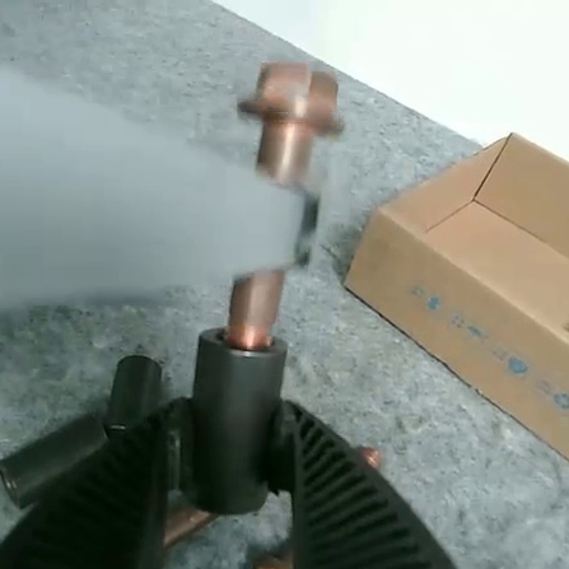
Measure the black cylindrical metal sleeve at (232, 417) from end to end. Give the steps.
Actual size ≈ 3.5 cm
Edge pixels: (220, 514), (242, 350)
Size in the image = √((242 - 220)² + (514 - 350)²) = 165 px
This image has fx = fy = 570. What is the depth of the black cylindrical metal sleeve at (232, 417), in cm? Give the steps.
Distance from the camera = focal length × actual size / size in the image = 570 × 3.5 / 165 = 12.1 cm
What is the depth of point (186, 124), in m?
0.382
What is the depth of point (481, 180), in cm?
36.6
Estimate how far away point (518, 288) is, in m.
0.322
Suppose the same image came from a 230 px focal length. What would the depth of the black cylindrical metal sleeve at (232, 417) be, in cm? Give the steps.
Distance from the camera = focal length × actual size / size in the image = 230 × 3.5 / 165 = 4.9 cm
